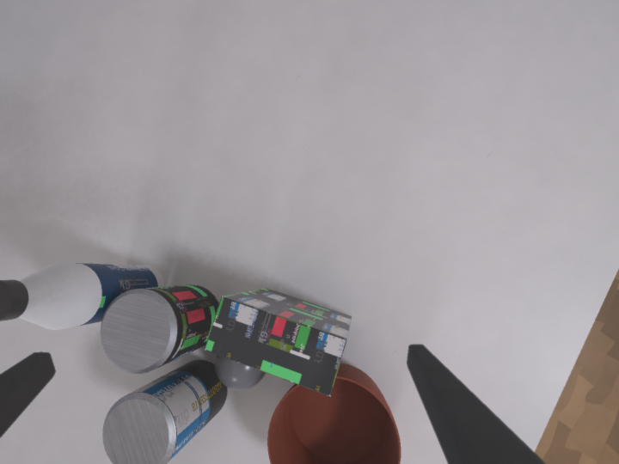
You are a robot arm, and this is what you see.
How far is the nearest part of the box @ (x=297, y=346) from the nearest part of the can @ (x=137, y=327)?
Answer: About 0.04 m.
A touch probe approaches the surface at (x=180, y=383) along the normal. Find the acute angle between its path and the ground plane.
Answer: About 0 deg.
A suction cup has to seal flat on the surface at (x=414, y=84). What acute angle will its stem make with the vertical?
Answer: About 0 deg.
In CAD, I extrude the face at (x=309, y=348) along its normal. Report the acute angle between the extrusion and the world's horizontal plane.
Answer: About 90 deg.
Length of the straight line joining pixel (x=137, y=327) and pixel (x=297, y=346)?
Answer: About 0.15 m.
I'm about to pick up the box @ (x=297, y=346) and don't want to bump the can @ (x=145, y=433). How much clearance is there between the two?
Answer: About 0.06 m.
